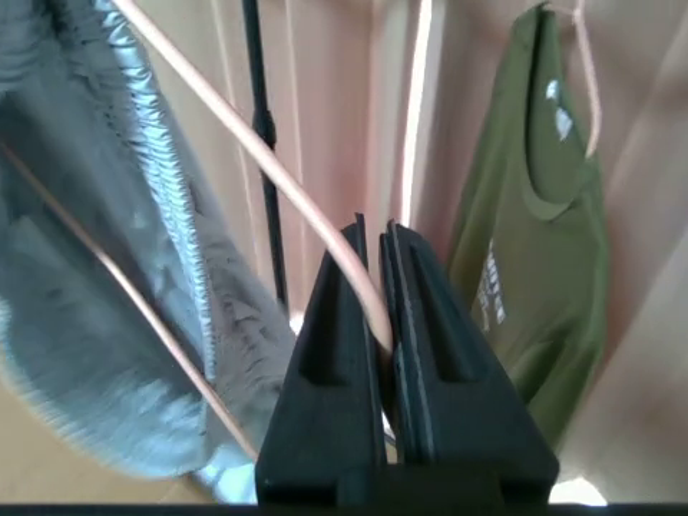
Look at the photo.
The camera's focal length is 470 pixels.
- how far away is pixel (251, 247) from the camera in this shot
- 1245 millimeters.
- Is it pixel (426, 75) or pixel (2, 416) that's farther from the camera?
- Pixel (2, 416).
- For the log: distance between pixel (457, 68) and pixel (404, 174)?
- 184 millimeters.
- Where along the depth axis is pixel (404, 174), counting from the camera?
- 734 millimeters.
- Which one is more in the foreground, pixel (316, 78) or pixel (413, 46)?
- Pixel (413, 46).
